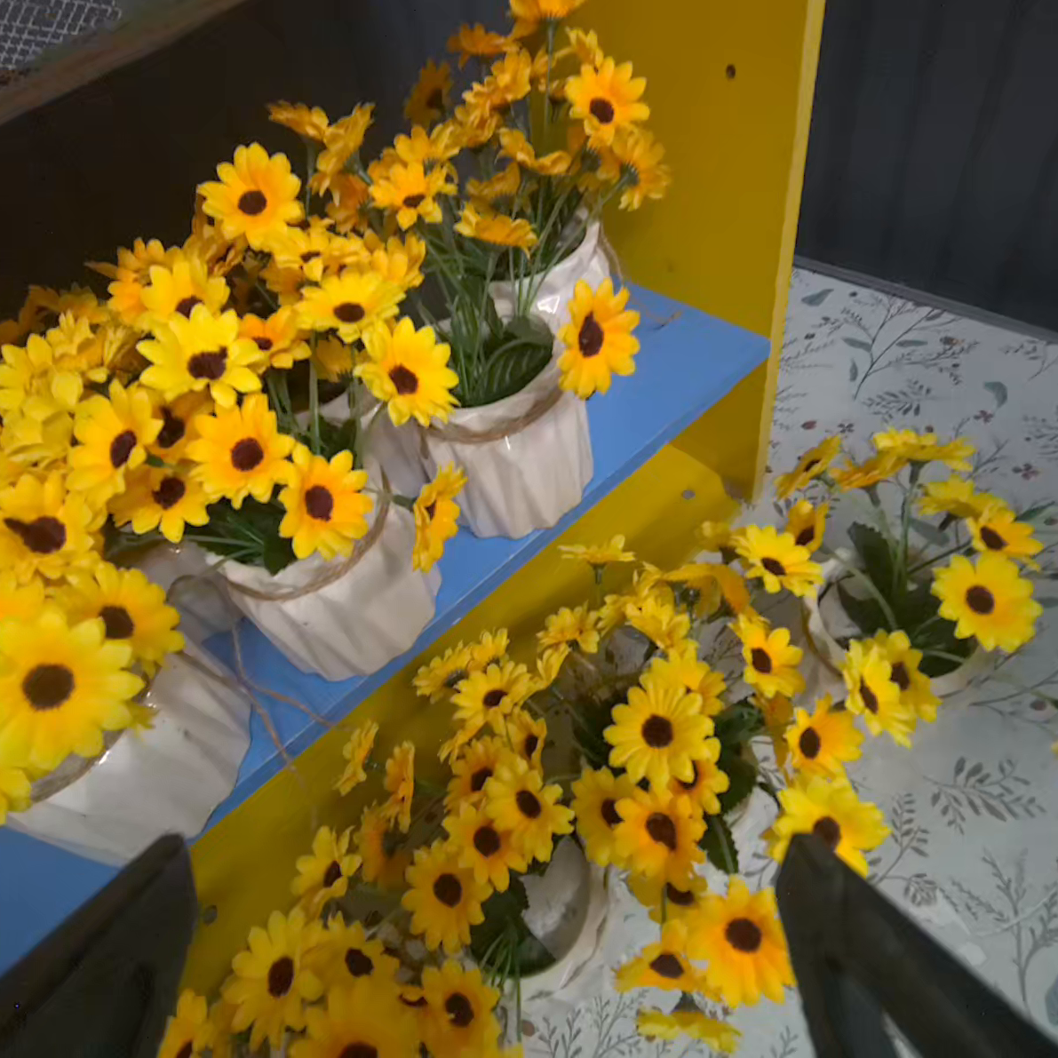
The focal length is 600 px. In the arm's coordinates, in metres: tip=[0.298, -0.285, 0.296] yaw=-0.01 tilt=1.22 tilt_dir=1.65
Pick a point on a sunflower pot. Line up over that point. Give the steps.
Sunflower pot: at (343, 616)
Going straight down, the gripper lands at: (619, 1027)
Error right in the image ≈ -0.082 m
Error up in the image ≈ 0.116 m
Image right, in the arm's axes = (cos(yaw), sin(yaw)) = (cos(-0.01), sin(-0.01)) = (1.000, -0.010)
Image up, in the arm's axes = (-sin(yaw), cos(yaw)) = (0.010, 1.000)
Move = error right * image right + error up * image up = -0.082 * (1.000, -0.010) + 0.116 * (0.010, 1.000) = (-0.081, 0.117) m
New position = tip + move = (0.298, -0.285) + (-0.081, 0.117) = (0.217, -0.168) m
Distance to move = sqrt((-0.081)^2 + 0.117^2) = 0.142 m
Lined up before moving (within 0.02 m)? 0.142 >= 0.02, so no
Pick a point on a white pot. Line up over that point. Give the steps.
White pot: at (526, 471)
Going straight down, the gripper lands at: (619, 1027)
Error right in the image ≈ -0.001 m
Error up in the image ≈ 0.178 m
Image right, in the arm's axes = (cos(yaw), sin(yaw)) = (cos(-0.01), sin(-0.01)) = (1.000, -0.010)
Image up, in the arm's axes = (-sin(yaw), cos(yaw)) = (0.010, 1.000)
Move = error right * image right + error up * image up = -0.001 * (1.000, -0.010) + 0.178 * (0.010, 1.000) = (0.001, 0.178) m
New position = tip + move = (0.298, -0.285) + (0.001, 0.178) = (0.299, -0.107) m
Distance to move = sqrt(0.001^2 + 0.178^2) = 0.178 m
Lined up before moving (within 0.02 m)? 0.178 >= 0.02, so no
